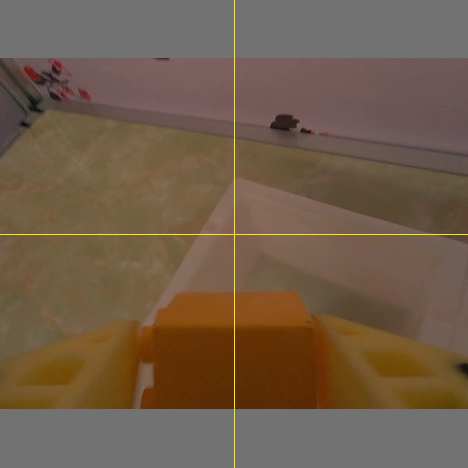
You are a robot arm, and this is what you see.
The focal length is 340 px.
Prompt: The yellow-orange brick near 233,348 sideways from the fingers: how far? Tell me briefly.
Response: 2 millimetres to the right or so.

